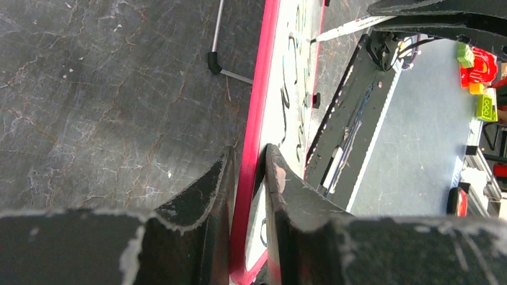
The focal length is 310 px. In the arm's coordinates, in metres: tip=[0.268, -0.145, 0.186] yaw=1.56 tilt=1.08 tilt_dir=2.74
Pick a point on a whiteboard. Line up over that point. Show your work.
Whiteboard: pixel (260, 105)
Where the gripper would land: (138, 144)
Error right in the image ≈ -0.011 m (measured parallel to the ground, though from here the point appears right of the landing spot)
Error up in the image ≈ 0.020 m
Image right, in the arm's axes = (cos(yaw), sin(yaw)) = (cos(1.56), sin(1.56)) = (0.011, 1.000)
Image up, in the arm's axes = (-sin(yaw), cos(yaw)) = (-1.000, 0.011)
Move = error right × image right + error up × image up = -0.011 × (0.011, 1.000) + 0.020 × (-1.000, 0.011) = (-0.020, -0.011) m
Target = tip + move = (0.268, -0.145) + (-0.020, -0.011) = (0.248, -0.156) m
Distance to move = √((-0.020)² + (-0.011)²) = 0.023 m
Lined up to begin with (within 0.02 m)? 0.023 ≥ 0.02, so no
